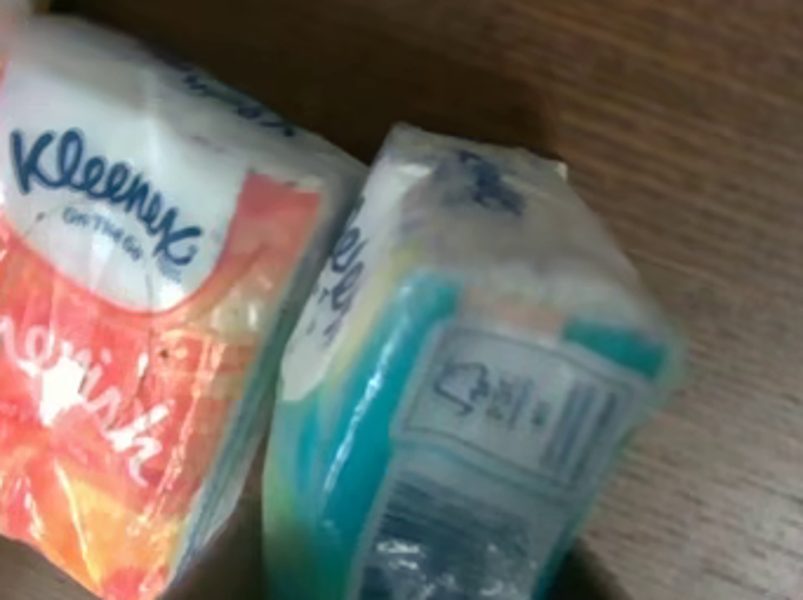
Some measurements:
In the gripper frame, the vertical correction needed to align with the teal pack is 4 cm up.
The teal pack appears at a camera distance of 6 cm.
